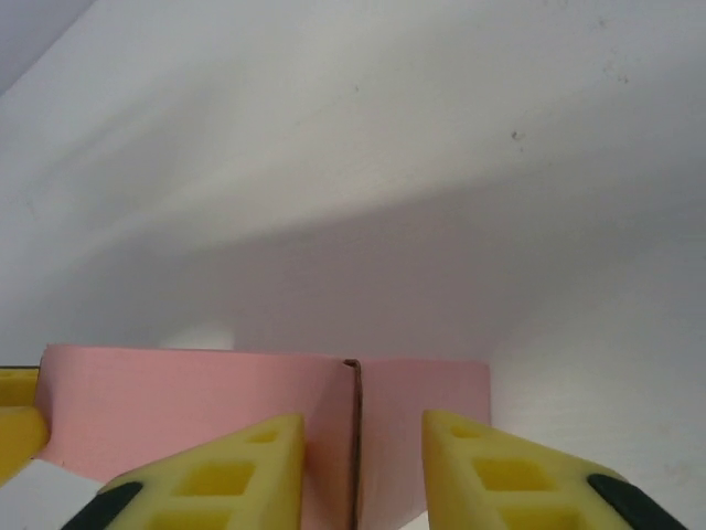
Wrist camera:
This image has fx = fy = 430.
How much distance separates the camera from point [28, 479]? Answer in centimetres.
34.4 centimeters.
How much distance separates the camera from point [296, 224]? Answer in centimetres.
24.3 centimeters.
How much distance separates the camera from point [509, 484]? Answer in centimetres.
7.2 centimeters.
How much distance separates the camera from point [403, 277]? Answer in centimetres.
20.0 centimeters.
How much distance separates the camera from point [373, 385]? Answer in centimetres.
9.4 centimeters.
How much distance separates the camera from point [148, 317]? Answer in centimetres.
30.8 centimeters.
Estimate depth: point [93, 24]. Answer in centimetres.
Depth: 45.6 centimeters.
